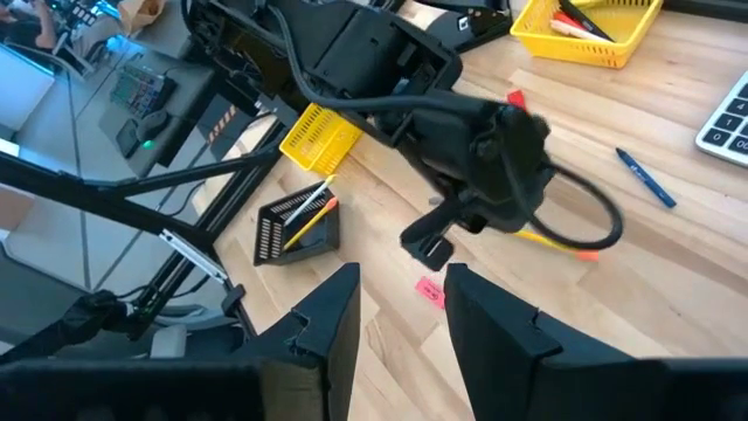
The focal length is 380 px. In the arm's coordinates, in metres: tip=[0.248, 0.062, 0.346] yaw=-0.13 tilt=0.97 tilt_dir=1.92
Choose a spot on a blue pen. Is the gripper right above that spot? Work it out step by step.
Blue pen: pixel (635, 167)
Where the gripper would land: (585, 365)
Offset right in the image ≈ 0.095 m
Offset up in the image ≈ 0.199 m
Image right, in the arm's axes = (cos(yaw), sin(yaw)) = (cos(-0.13), sin(-0.13)) = (0.992, -0.130)
Image up, in the arm's axes = (-sin(yaw), cos(yaw)) = (0.130, 0.992)
Move = offset right × image right + offset up × image up = 0.095 × (0.992, -0.130) + 0.199 × (0.130, 0.992) = (0.120, 0.185) m
Goal = tip + move = (0.248, 0.062) + (0.120, 0.185) = (0.368, 0.247) m
Length of the move = √(0.120² + 0.185²) = 0.221 m
Lined up (within 0.02 m)? 0.221 ≥ 0.02, so no
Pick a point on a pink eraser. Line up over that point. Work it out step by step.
Pink eraser: pixel (429, 290)
Where the gripper would land: (585, 365)
Offset right in the image ≈ -0.162 m
Offset up in the image ≈ 0.099 m
Image right, in the arm's axes = (cos(yaw), sin(yaw)) = (cos(-0.13), sin(-0.13)) = (0.992, -0.130)
Image up, in the arm's axes = (-sin(yaw), cos(yaw)) = (0.130, 0.992)
Move = offset right × image right + offset up × image up = -0.162 × (0.992, -0.130) + 0.099 × (0.130, 0.992) = (-0.148, 0.119) m
Goal = tip + move = (0.248, 0.062) + (-0.148, 0.119) = (0.100, 0.181) m
Length of the move = √((-0.148)² + 0.119²) = 0.190 m
Lined up already (within 0.02 m)? 0.190 ≥ 0.02, so no
